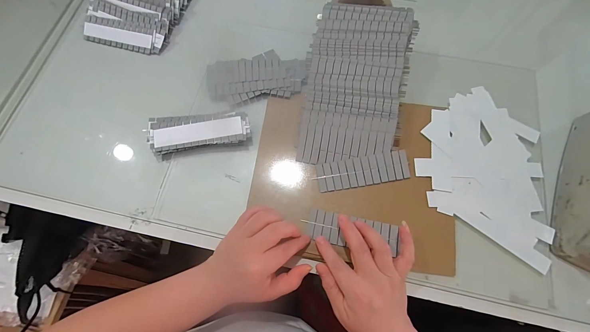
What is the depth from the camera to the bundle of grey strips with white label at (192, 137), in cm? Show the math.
Edges: (147, 139), (250, 132)
Real size across the view ≈ 14.9 cm
Size in the image = √((250 - 147)² + (139 - 132)²) = 103 px
Focal length ≈ 270 px
Depth = focal length · real size / size in the image = 270 · 14.9 / 103 = 39.1 cm
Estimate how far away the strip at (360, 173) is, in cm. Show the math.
Edges: (311, 179), (408, 162)
Real size across the view ≈ 13.4 cm
Size in the image = √((408 - 311)² + (179 - 162)²) = 98 px
Depth = focal length · real size / size in the image = 270 · 13.4 / 98 = 36.9 cm
